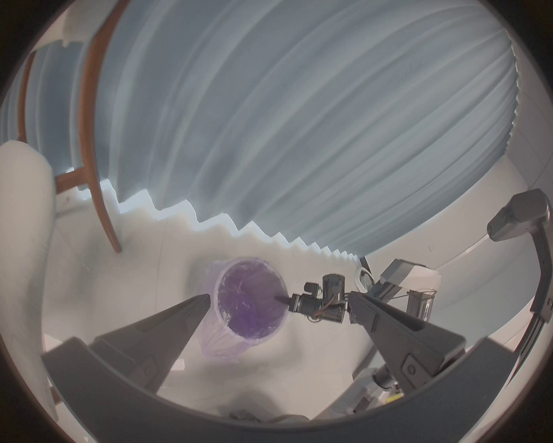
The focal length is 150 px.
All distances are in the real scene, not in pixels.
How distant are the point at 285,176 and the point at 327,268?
1004mm

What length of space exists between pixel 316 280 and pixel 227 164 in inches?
39.87

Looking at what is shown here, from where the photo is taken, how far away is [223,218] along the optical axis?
2.648 ft

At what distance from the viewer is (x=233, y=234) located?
31.51 inches

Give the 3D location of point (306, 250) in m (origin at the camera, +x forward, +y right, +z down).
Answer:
(1.198, 0.241, 0.236)

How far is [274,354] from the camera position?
0.558 metres

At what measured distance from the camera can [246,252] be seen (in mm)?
799

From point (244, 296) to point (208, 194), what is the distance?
1.355ft

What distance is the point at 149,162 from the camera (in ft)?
1.408

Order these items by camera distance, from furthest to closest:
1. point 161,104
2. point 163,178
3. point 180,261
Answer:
point 180,261, point 163,178, point 161,104

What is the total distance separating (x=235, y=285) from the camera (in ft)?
1.609

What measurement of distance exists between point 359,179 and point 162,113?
86.0 centimetres

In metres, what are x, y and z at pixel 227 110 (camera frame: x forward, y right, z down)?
(0.363, -0.143, -0.323)

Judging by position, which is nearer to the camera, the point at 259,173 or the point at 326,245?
the point at 259,173

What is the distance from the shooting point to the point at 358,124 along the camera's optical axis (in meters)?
0.403

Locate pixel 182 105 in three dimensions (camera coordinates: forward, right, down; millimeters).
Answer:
(288, -247, -304)

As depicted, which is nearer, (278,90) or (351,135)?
(278,90)

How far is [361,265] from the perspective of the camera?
1954 millimetres

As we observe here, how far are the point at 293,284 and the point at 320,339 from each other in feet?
1.337

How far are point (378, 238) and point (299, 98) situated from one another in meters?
1.620

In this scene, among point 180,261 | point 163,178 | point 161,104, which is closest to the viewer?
point 161,104

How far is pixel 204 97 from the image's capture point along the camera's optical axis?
0.265m

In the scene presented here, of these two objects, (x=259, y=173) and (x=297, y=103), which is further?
(x=259, y=173)
